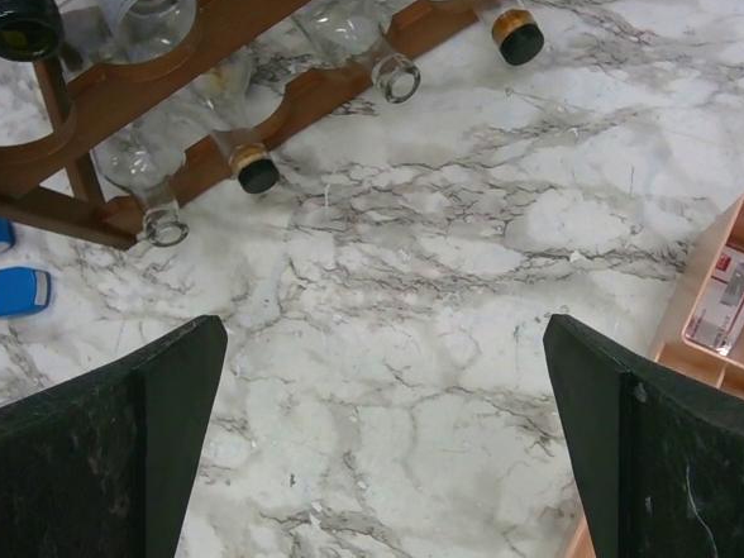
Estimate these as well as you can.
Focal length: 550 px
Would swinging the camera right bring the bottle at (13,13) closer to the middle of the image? no
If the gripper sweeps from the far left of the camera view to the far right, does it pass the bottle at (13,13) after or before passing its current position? before
